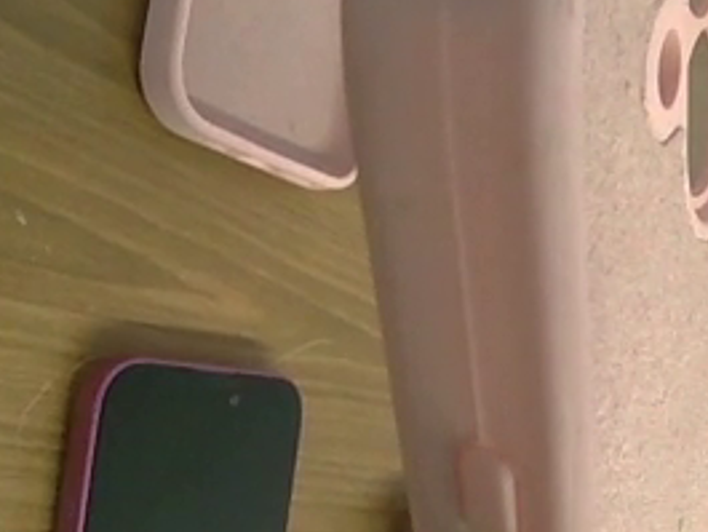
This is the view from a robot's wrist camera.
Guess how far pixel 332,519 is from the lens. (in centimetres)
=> 31.9
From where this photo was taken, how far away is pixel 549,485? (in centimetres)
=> 5.9
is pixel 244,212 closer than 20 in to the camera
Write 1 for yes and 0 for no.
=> 1
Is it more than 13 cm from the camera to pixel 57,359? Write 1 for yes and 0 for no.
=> 1
